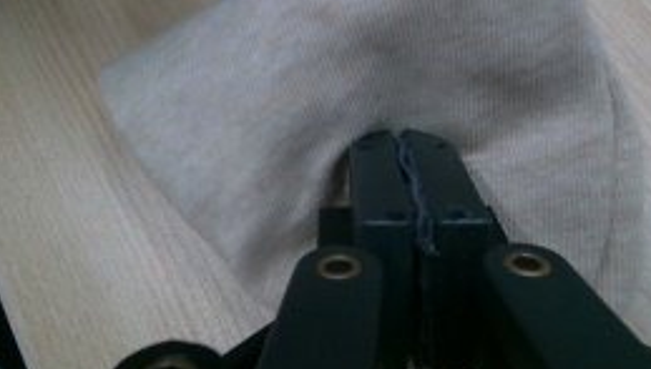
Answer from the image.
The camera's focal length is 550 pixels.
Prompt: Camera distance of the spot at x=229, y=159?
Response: about 9.2 cm

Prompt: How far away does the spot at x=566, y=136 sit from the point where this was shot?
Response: about 9.3 cm

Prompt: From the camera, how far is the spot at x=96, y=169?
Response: about 13.3 cm

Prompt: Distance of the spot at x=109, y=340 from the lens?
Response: about 12.2 cm

